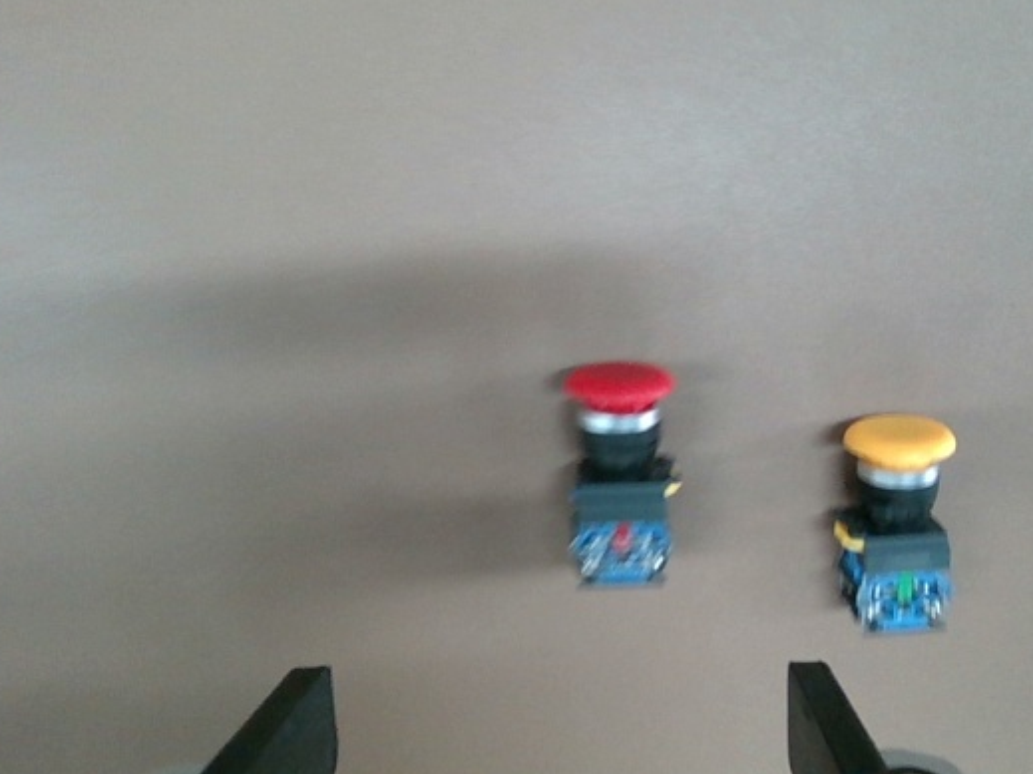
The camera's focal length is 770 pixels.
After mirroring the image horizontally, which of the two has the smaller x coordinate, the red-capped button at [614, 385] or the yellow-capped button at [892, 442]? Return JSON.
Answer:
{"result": "the yellow-capped button"}
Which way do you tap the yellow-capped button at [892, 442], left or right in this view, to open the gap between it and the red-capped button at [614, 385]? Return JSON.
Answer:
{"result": "right"}
